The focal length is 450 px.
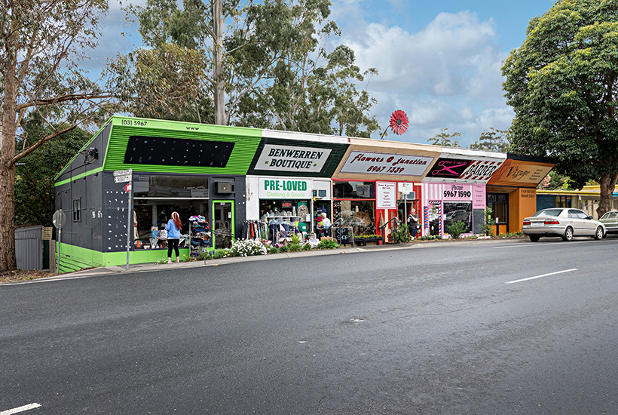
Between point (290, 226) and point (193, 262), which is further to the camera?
point (290, 226)

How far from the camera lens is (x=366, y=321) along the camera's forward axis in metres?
6.55

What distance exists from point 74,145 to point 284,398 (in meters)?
27.7

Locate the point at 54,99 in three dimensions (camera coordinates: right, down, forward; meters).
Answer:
(-10.13, -4.28, 17.94)

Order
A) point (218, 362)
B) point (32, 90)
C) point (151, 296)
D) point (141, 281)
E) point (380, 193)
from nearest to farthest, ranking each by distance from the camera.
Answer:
point (218, 362) → point (151, 296) → point (141, 281) → point (32, 90) → point (380, 193)

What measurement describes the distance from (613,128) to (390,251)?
16.8 m

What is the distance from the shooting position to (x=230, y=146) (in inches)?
718

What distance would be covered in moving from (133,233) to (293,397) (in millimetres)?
14005

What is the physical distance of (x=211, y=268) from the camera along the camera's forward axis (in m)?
13.5

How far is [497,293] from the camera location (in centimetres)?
840

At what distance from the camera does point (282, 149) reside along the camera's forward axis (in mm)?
19688

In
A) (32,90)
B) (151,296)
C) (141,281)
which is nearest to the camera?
(151,296)

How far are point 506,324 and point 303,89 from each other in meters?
31.1

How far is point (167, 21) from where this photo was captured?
82.4 ft

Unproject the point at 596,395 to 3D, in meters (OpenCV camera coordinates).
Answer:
(2.60, 1.70, 4.07)

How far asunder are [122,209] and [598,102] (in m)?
26.2

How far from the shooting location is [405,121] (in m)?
25.5

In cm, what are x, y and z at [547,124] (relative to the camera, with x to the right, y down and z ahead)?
(1401, -489, 2645)

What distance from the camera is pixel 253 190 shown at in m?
19.5

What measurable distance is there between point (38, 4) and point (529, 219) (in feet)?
76.2

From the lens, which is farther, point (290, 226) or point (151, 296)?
point (290, 226)

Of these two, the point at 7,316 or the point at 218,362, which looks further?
the point at 7,316

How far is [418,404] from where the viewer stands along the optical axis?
12.8 ft
